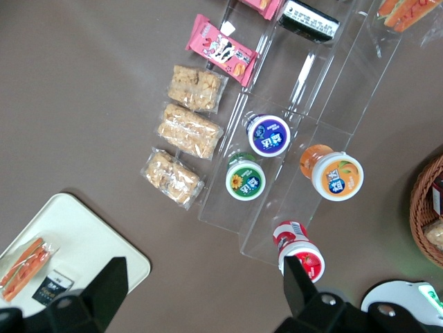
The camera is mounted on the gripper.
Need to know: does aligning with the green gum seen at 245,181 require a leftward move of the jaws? no
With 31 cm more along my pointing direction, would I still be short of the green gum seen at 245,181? no
